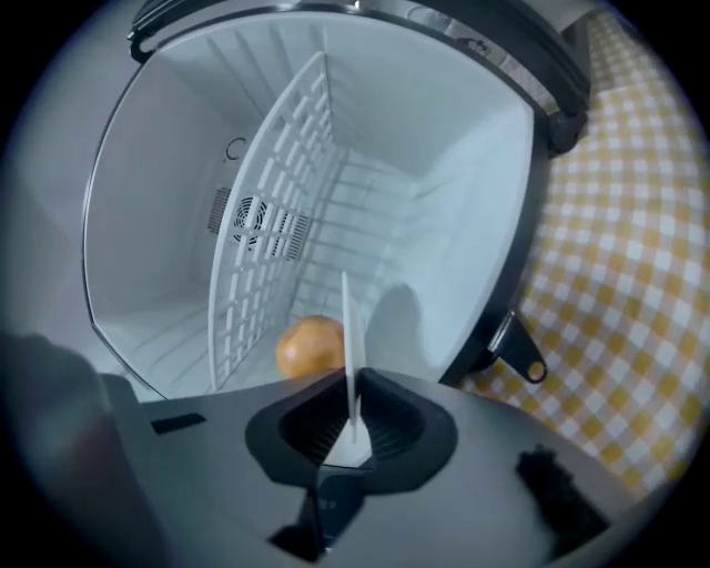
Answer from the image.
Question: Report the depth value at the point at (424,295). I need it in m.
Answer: 0.148 meters.

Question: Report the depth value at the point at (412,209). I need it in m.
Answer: 0.243 meters.

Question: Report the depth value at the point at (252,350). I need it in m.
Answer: 0.222 meters.

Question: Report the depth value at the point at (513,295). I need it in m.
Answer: 0.082 meters.

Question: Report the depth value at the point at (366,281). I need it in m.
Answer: 0.297 meters.

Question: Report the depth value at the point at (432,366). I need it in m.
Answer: 0.109 meters.

